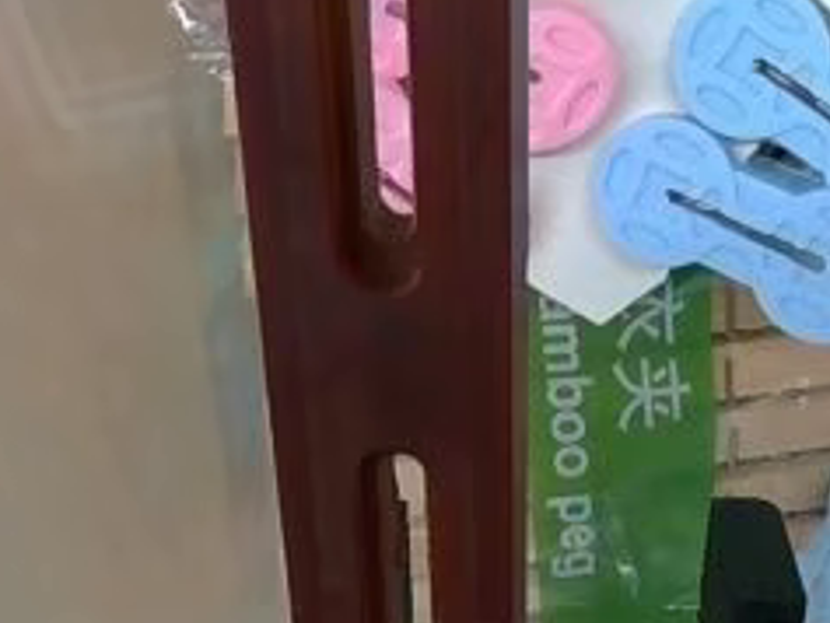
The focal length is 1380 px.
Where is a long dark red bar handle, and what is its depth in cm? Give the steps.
Location: (390, 320)
Edges: (250, 210), (523, 210)
Size in pixels = 523 - 250 = 273 px
True size ≈ 1.8 cm
Depth = focal length * true size / size in pixels = 1380 * 1.8 / 273 = 9.1 cm
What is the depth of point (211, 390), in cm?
31.3
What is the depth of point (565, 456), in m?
0.268
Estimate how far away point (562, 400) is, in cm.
26.1
